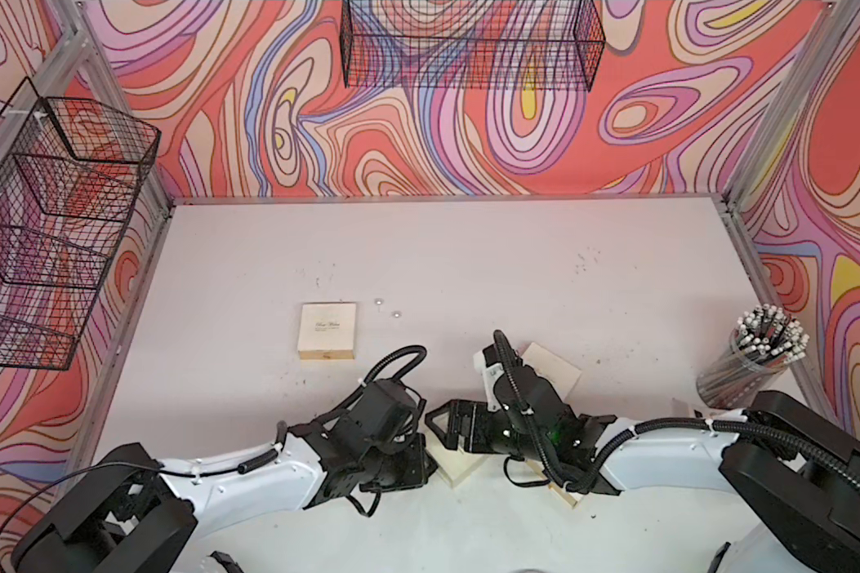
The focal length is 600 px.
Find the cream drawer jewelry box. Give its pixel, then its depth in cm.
(326, 330), 98.8 cm
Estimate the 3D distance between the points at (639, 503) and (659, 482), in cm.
29.1
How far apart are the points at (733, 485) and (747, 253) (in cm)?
84.1
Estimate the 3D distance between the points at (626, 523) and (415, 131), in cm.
75.0
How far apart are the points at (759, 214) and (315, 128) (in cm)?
88.9
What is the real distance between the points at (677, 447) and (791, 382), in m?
0.555
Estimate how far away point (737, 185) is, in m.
1.217
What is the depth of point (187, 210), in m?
1.235
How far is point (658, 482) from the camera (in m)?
0.590
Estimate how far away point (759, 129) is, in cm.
113.8
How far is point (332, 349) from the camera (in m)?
0.961
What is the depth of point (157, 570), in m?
0.425
